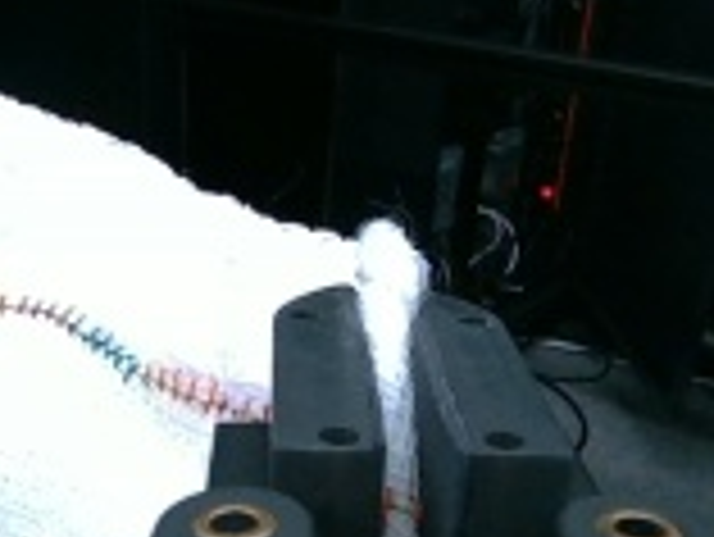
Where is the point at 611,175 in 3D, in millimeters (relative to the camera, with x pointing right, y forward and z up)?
(499, 2003, 181)

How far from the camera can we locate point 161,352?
0.112 meters

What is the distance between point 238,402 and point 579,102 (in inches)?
80.24

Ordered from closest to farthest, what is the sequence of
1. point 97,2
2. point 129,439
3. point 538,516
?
1. point 538,516
2. point 129,439
3. point 97,2

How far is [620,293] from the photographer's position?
6.413 ft

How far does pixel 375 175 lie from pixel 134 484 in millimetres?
1522

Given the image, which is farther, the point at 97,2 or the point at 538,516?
the point at 97,2

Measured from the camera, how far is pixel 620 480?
1.699 metres

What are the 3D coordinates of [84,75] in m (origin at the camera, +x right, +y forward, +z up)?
(-0.411, 1.482, 0.288)

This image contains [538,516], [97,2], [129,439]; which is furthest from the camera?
[97,2]

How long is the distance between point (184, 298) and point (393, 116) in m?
1.497

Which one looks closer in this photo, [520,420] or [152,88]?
[520,420]

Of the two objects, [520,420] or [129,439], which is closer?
[520,420]

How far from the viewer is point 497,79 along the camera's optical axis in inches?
47.78

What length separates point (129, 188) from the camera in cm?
13.8

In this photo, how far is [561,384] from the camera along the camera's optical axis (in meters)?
2.020

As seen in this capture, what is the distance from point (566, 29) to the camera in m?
2.062

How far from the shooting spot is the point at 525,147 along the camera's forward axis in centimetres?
207.0

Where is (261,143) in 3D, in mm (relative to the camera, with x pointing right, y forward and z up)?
(-163, 1669, 207)

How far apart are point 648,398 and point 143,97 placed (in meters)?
1.141

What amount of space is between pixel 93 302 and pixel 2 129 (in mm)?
40

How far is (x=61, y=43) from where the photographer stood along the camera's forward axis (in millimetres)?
1438

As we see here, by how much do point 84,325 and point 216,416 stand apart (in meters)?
0.021
